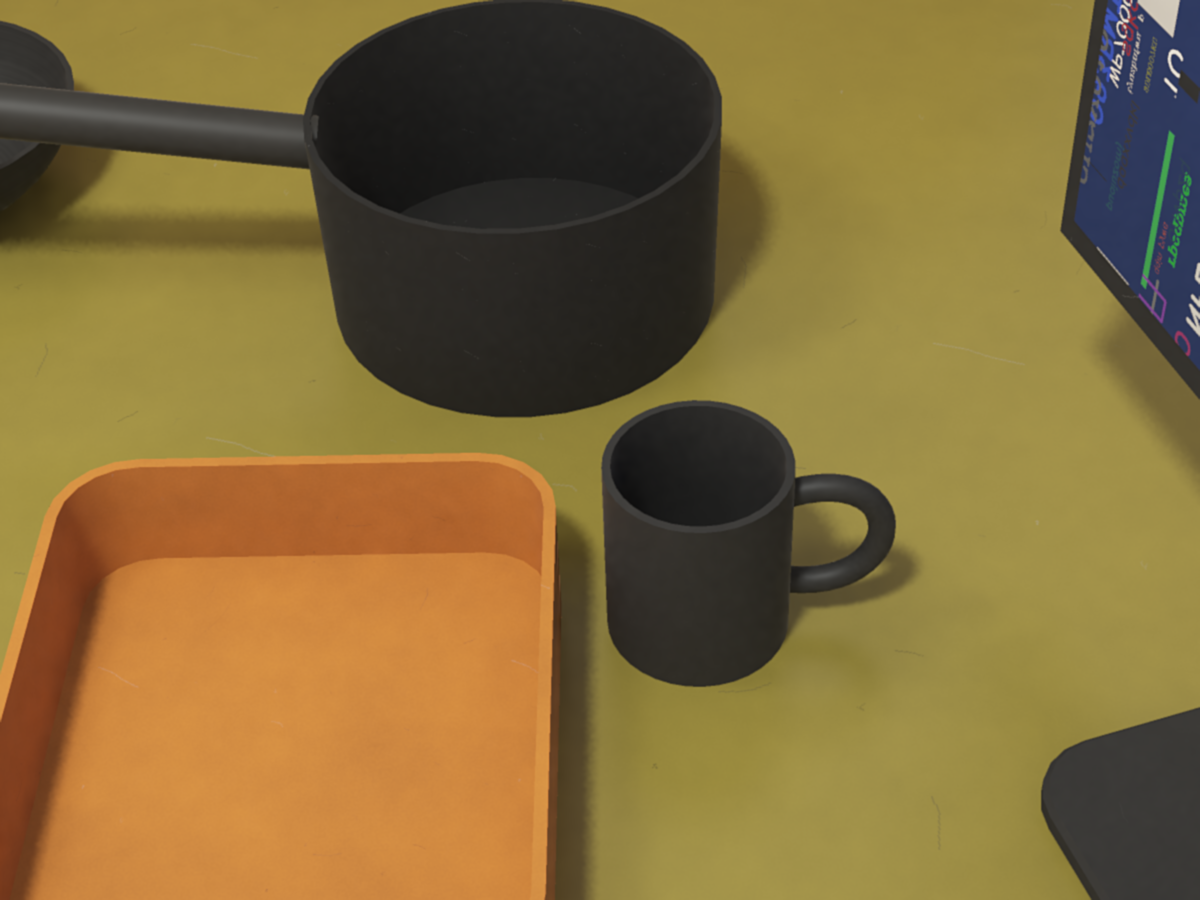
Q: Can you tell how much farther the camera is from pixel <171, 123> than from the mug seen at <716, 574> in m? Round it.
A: 0.13 metres
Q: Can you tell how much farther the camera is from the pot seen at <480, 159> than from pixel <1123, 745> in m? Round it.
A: 0.25 metres
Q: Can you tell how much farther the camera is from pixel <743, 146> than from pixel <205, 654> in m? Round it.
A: 0.23 metres
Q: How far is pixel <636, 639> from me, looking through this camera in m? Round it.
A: 0.74 metres
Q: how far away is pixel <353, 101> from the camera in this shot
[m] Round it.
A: 0.90 metres
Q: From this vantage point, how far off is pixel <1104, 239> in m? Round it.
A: 0.73 metres
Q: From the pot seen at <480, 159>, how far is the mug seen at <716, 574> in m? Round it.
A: 0.32 metres
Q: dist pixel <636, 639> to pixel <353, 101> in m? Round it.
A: 0.29 metres
